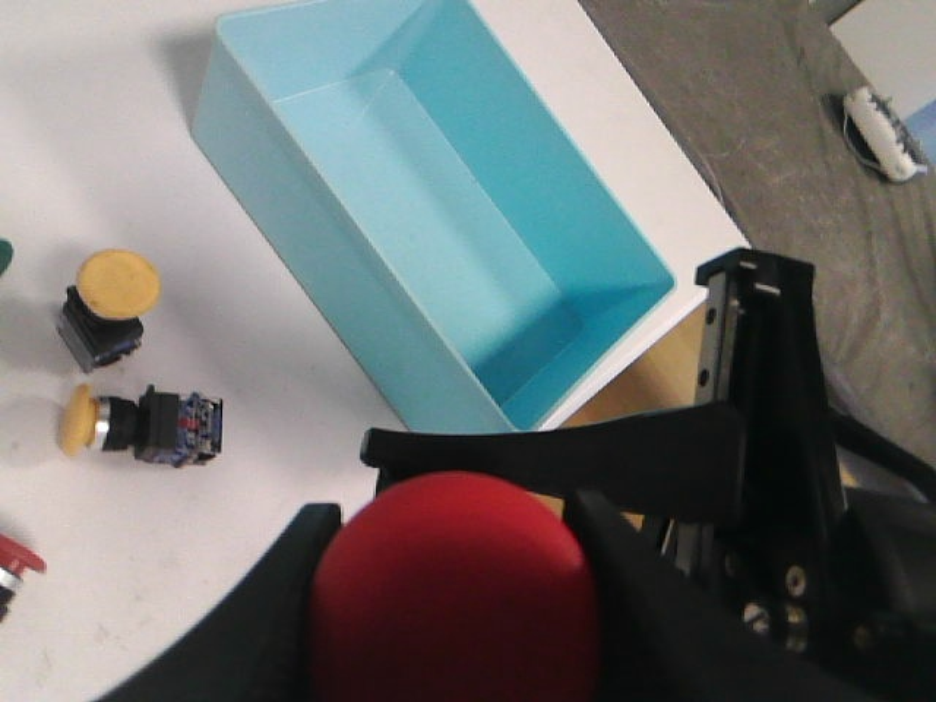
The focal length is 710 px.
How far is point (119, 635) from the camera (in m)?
0.373
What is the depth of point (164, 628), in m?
0.386
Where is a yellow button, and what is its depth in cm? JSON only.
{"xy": [119, 284], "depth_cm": 36.7}
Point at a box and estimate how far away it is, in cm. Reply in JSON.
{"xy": [385, 142], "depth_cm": 59.8}
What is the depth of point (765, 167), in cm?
101.1
